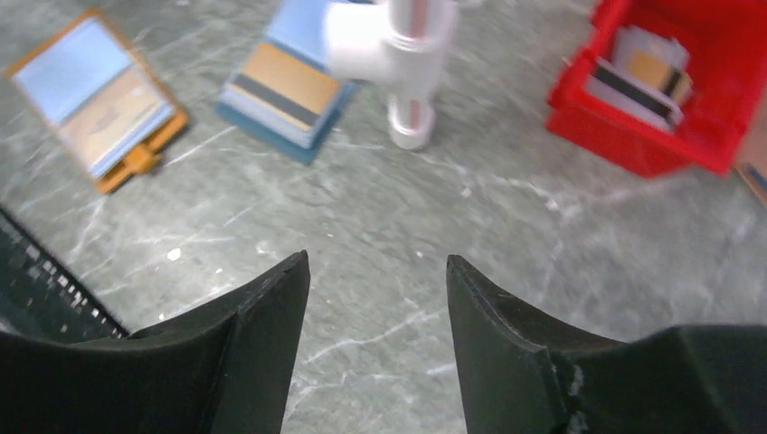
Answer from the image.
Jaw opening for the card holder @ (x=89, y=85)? 10.1cm
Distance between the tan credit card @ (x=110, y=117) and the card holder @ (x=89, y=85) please 4.3cm
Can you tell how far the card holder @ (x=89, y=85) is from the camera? 36.2cm
